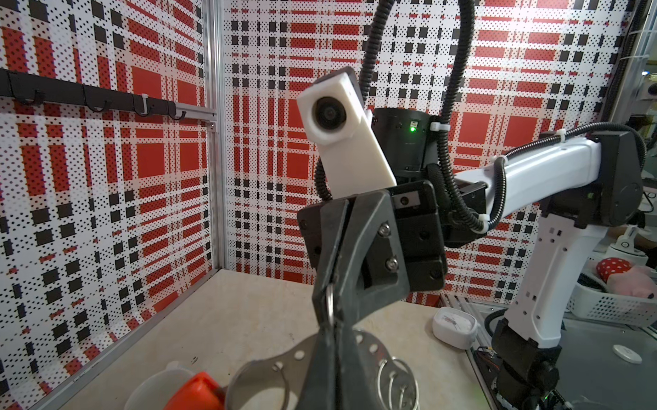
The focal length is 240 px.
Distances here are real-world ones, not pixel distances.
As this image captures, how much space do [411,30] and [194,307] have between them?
0.85m

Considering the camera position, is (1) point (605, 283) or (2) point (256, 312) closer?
(2) point (256, 312)

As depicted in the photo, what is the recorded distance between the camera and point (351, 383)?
65 mm

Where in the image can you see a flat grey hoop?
(281, 360)

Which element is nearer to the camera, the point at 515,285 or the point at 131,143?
the point at 131,143

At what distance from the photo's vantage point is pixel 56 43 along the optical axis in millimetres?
366

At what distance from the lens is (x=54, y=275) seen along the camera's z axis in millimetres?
422

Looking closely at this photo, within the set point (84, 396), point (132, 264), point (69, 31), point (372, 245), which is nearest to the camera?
point (372, 245)

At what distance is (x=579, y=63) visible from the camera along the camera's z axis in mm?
548

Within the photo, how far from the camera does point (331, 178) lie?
0.18m

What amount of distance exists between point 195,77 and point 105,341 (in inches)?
23.90

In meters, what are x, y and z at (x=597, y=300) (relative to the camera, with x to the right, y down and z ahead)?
(0.749, 0.249, 0.644)

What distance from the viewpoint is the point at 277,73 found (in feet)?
2.21

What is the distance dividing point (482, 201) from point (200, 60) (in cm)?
73.8

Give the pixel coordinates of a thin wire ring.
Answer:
[330,301]

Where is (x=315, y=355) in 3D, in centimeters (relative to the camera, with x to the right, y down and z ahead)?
(-0.4, 4.5, 7.6)

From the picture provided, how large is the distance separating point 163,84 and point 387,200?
2.064ft

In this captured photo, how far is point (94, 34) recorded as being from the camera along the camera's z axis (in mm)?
410

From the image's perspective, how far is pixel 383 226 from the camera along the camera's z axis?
14.4 cm
